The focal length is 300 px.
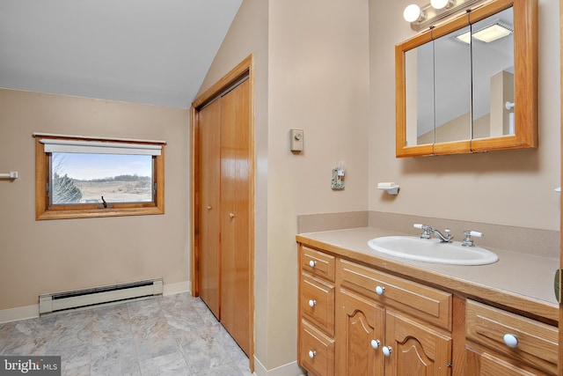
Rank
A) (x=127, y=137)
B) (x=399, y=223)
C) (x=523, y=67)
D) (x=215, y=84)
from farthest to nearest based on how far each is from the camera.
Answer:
(x=127, y=137)
(x=215, y=84)
(x=399, y=223)
(x=523, y=67)

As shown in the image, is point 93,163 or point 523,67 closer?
point 523,67

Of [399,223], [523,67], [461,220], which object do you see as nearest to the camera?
[523,67]

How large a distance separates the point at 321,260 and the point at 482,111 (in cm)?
107

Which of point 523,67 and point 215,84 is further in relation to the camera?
point 215,84

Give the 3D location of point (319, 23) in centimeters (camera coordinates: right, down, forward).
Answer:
(24, -103, 185)

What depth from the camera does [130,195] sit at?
2988 millimetres

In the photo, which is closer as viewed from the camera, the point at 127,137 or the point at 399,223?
the point at 399,223

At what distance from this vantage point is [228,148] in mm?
2283

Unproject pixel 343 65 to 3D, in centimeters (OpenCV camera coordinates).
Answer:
(41, -80, 194)

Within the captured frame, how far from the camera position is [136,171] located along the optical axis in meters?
3.01

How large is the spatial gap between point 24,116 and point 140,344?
2.11 meters

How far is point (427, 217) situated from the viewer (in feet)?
5.51

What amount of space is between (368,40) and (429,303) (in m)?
1.74

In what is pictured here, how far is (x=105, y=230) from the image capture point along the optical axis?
281 centimetres

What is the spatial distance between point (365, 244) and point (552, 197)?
0.78m

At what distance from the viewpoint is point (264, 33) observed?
5.66 ft

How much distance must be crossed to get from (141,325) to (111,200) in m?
1.23

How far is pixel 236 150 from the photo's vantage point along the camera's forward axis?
2.14 meters

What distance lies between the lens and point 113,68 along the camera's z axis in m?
2.48

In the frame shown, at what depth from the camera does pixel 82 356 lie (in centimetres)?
200

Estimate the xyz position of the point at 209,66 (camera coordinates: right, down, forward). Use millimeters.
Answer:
(-633, -1072, 2611)

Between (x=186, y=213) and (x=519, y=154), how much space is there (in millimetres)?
2830
